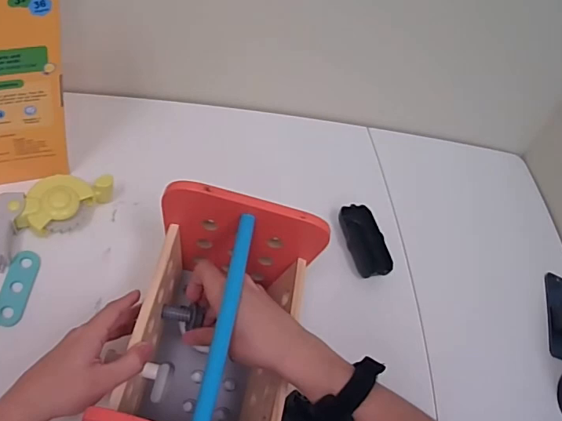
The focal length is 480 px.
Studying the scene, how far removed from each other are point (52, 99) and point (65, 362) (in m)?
0.313

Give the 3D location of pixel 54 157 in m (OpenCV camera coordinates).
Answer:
(-0.300, -0.072, 0.591)

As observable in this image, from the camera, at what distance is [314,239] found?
0.502 meters

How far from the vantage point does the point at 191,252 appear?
54.1 centimetres

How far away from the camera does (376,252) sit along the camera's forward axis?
2.213 feet

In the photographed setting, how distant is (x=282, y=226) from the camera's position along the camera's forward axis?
1.625 ft

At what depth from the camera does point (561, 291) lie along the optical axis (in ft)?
2.589

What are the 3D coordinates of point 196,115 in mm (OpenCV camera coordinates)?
(-127, -146, 722)

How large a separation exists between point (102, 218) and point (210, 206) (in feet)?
0.654

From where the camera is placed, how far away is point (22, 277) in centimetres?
51.3

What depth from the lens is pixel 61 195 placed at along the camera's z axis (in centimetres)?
55.7

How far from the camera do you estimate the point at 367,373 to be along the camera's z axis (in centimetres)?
40.2

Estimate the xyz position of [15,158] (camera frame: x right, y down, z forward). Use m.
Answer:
(-0.345, -0.070, 0.564)

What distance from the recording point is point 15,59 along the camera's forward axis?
45.0cm
